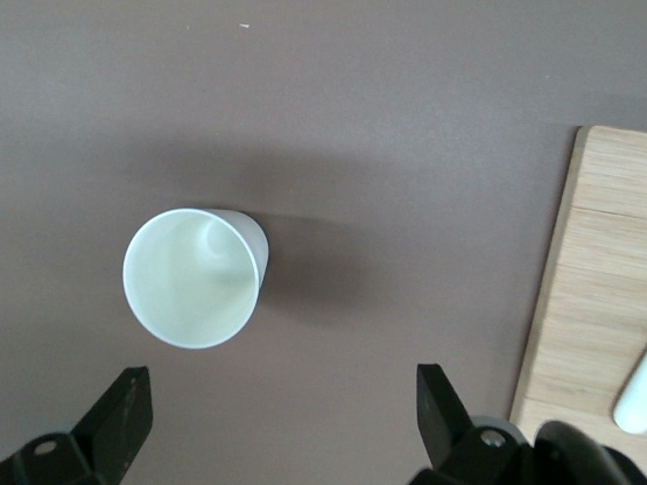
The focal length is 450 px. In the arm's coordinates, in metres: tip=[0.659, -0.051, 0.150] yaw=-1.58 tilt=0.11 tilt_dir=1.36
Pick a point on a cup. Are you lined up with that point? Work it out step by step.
Cup: pixel (195, 262)
Spot straight below the gripper: (317, 273)
Error right in the picture: about -0.084 m
Error up in the picture: about 0.008 m
Picture right, in the arm's axes = (cos(yaw), sin(yaw)) = (cos(-1.58), sin(-1.58)) = (-0.009, -1.000)
Picture up, in the arm's axes = (-sin(yaw), cos(yaw)) = (1.000, -0.009)
Move = error right * picture right + error up * picture up = -0.084 * (-0.009, -1.000) + 0.008 * (1.000, -0.009) = (0.009, 0.084) m
Target = tip + move = (0.659, -0.051) + (0.009, 0.084) = (0.668, 0.033) m
Distance to move = sqrt(0.009^2 + 0.084^2) = 0.084 m
Lined up (within 0.02 m)? 0.084 >= 0.02, so no
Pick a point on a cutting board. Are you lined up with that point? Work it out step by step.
Cutting board: pixel (606, 295)
Spot straight below the gripper: (317, 273)
Error right in the picture: about 0.184 m
Error up in the picture: about -0.009 m
Picture right, in the arm's axes = (cos(yaw), sin(yaw)) = (cos(-1.58), sin(-1.58)) = (-0.009, -1.000)
Picture up, in the arm's axes = (-sin(yaw), cos(yaw)) = (1.000, -0.009)
Move = error right * picture right + error up * picture up = 0.184 * (-0.009, -1.000) + (-0.009) * (1.000, -0.009) = (-0.011, -0.184) m
Target = tip + move = (0.659, -0.051) + (-0.011, -0.184) = (0.648, -0.235) m
Distance to move = sqrt((-0.011)^2 + (-0.184)^2) = 0.184 m
Lined up (within 0.02 m)? 0.184 >= 0.02, so no
